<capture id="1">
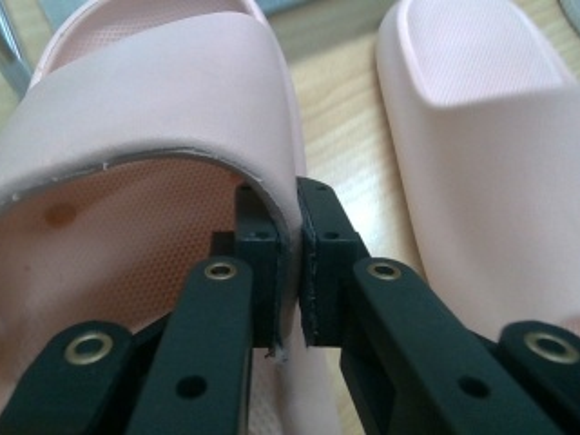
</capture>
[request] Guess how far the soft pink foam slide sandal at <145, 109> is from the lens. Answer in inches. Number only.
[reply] 3.5
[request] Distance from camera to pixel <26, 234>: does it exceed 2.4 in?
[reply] yep
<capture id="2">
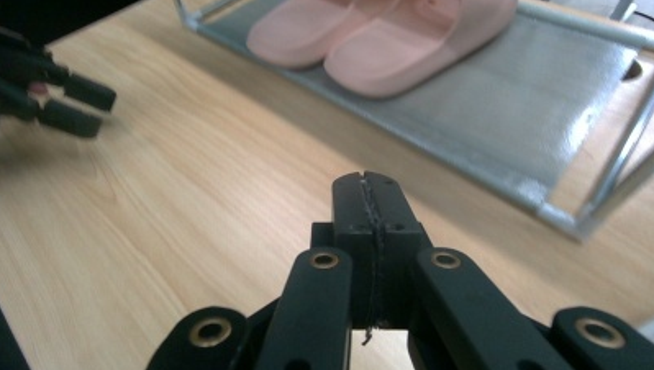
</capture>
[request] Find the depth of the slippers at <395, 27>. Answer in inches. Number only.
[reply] 14.3
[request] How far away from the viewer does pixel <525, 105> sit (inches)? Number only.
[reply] 12.7
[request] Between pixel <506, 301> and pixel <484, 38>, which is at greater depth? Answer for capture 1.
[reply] pixel <484, 38>
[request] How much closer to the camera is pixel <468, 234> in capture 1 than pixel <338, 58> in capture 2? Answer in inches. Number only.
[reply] 7.5
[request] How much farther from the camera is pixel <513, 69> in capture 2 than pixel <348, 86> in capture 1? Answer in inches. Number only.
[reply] 4.8
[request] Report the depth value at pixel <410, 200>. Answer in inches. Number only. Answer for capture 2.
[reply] 10.9
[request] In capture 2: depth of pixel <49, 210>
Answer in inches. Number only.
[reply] 11.9
